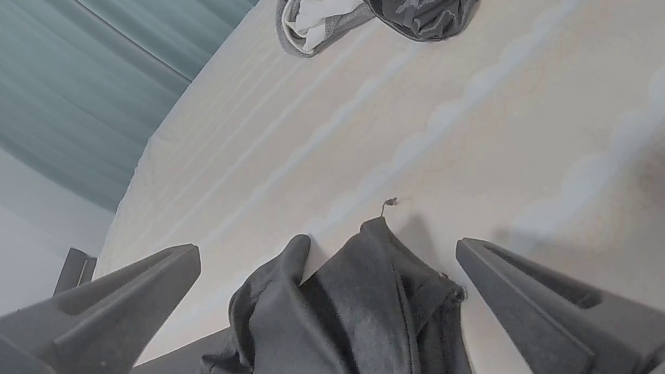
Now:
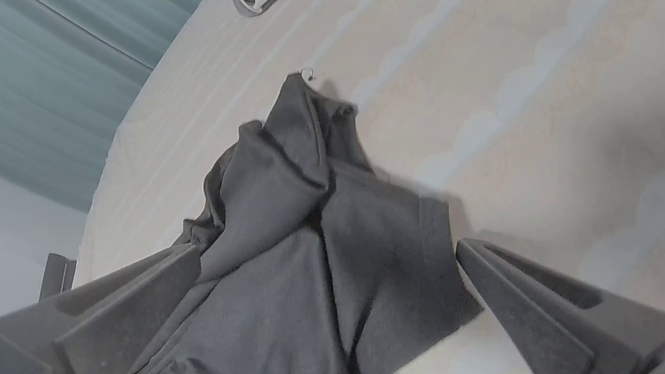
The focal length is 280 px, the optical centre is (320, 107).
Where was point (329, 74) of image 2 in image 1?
[421, 206]
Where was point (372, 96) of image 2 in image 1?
hidden
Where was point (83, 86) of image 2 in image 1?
[118, 90]
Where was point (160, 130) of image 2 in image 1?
[187, 169]
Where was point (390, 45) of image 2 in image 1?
[531, 191]
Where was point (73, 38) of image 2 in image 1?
[112, 43]
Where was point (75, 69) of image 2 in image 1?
[112, 73]
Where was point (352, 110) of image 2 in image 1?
[461, 293]
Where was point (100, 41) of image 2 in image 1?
[138, 48]
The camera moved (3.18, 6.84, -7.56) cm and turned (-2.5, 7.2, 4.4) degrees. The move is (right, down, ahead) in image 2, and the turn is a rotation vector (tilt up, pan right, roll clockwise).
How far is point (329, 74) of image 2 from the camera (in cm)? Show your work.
Match in image 1: (421, 206)
Lens distortion: too large to triangulate
Estimated depth ≈ 22.3 cm
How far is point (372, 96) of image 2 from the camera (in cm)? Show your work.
Match in image 1: hidden, so can't triangulate
Estimated depth ≈ 17.9 cm
